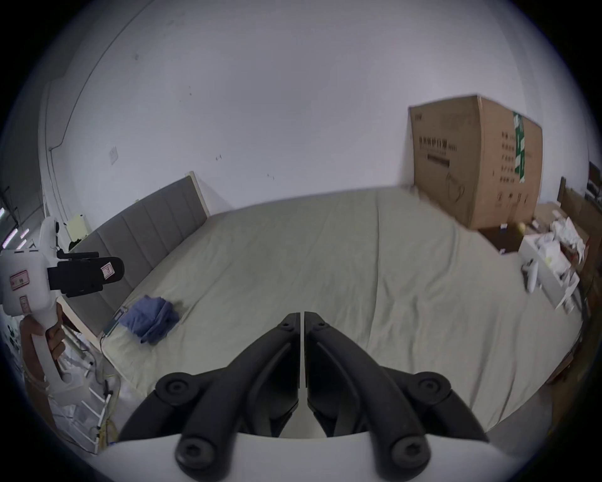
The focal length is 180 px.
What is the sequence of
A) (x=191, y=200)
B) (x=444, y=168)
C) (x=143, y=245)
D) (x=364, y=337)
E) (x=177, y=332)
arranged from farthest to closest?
(x=191, y=200) > (x=143, y=245) > (x=444, y=168) > (x=177, y=332) > (x=364, y=337)

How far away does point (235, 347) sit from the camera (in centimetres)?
33.0

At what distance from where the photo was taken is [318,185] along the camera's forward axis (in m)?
1.076

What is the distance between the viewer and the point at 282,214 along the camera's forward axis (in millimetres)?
919

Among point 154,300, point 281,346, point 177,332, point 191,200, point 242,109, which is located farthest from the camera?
point 191,200

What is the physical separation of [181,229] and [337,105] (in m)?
1.201

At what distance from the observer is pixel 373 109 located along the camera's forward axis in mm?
776

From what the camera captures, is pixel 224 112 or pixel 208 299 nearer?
pixel 208 299

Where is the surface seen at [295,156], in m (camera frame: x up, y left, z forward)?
(0.513, 0.032, 0.997)

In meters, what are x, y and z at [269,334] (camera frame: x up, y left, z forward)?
(-0.046, 0.015, 0.079)

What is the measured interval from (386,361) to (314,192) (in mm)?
1006

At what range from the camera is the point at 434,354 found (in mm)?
222

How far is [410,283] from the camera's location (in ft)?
1.235

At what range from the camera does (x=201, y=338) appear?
1.177ft

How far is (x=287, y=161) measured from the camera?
1.021 meters

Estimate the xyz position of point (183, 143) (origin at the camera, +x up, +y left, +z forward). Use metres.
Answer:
(0.720, 0.867, 0.997)

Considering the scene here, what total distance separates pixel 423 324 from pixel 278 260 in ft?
1.475

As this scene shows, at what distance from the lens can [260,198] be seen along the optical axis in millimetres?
1174

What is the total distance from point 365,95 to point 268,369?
1.162m

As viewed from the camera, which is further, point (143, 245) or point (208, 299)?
point (143, 245)

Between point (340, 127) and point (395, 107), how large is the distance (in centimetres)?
36.6

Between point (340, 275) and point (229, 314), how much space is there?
30.9cm
